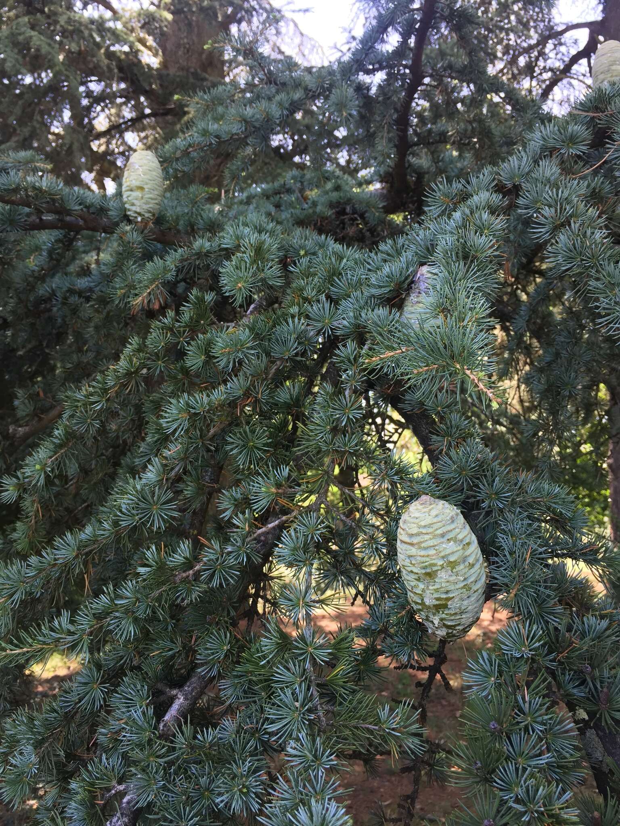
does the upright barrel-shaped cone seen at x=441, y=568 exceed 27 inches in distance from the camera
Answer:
no
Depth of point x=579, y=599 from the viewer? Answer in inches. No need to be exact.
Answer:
about 17 inches
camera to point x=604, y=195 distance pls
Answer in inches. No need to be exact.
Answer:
about 21 inches
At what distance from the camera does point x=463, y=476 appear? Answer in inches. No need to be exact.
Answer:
about 18 inches
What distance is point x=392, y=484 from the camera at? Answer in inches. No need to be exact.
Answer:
about 18 inches
